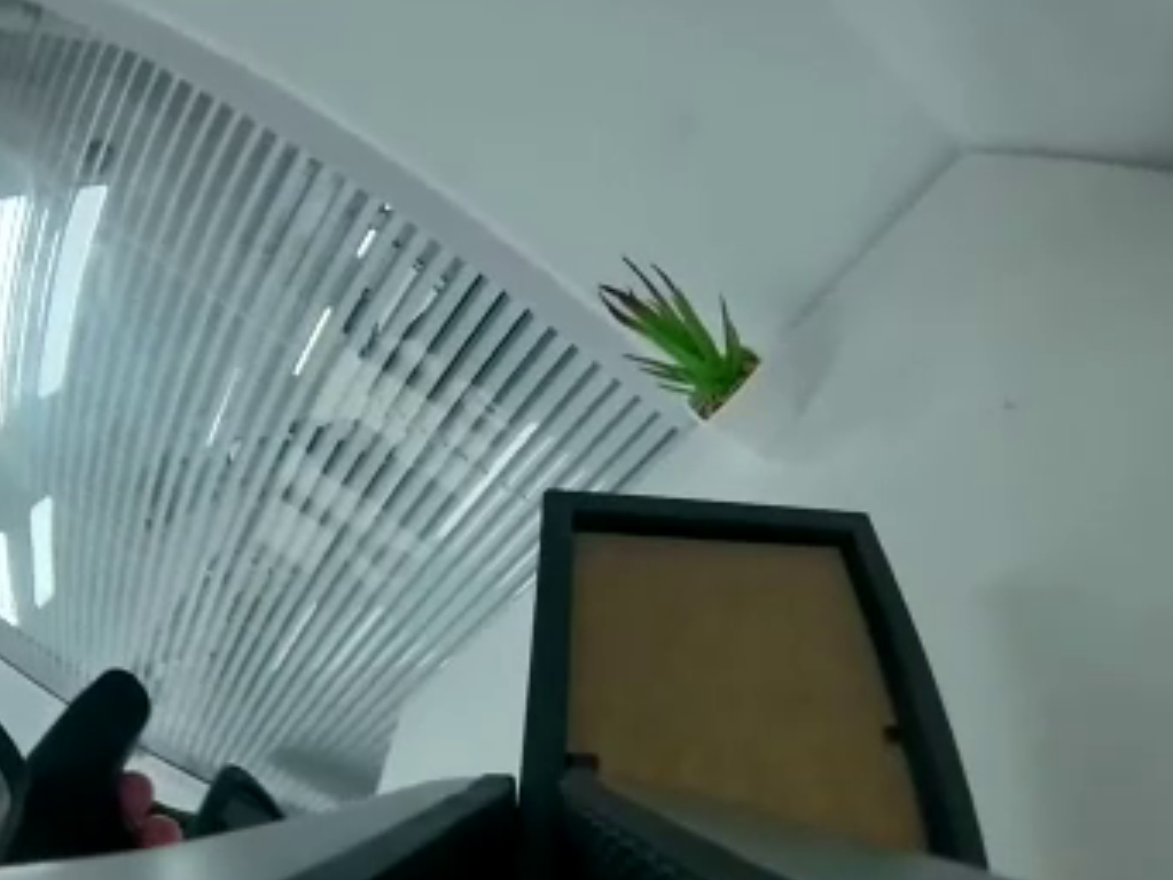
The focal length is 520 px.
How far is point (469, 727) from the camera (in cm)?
46.2
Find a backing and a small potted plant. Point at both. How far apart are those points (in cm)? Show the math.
Backing: pixel (737, 661), depth ~ 11.2 cm
Small potted plant: pixel (679, 345), depth ~ 29.3 cm
Difference across the image ~ 13.9 cm
Depth difference = 29.3 - 11.2 = 18.1 cm
Straight-line distance = sqrt(difference across the image**2 + depth difference**2) = sqrt(13.9**2 + 18.1**2) = 22.8 cm
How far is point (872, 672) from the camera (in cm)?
11.0
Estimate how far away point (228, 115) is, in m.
0.308
